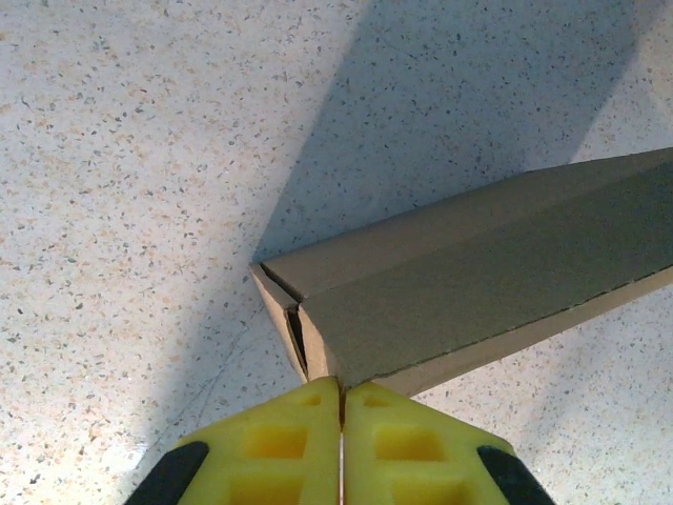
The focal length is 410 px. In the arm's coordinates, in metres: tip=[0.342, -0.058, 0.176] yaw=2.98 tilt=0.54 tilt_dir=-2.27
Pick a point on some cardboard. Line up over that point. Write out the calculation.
Cardboard: pixel (405, 302)
Where the gripper would land: (321, 375)
Gap right in the picture ≈ 0.025 m
Gap up in the picture ≈ 0.019 m
Picture right, in the arm's axes = (cos(yaw), sin(yaw)) = (cos(2.98), sin(2.98)) = (-0.987, 0.161)
Picture up, in the arm's axes = (-sin(yaw), cos(yaw)) = (-0.161, -0.987)
Move = gap right · picture right + gap up · picture up = 0.025 · (-0.987, 0.161) + 0.019 · (-0.161, -0.987) = (-0.028, -0.015) m
Goal = tip + move = (0.342, -0.058) + (-0.028, -0.015) = (0.314, -0.073) m
Length of the move = √((-0.028)² + (-0.015)²) = 0.032 m
Lined up before the move (within 0.02 m)? 0.032 ≥ 0.02, so no
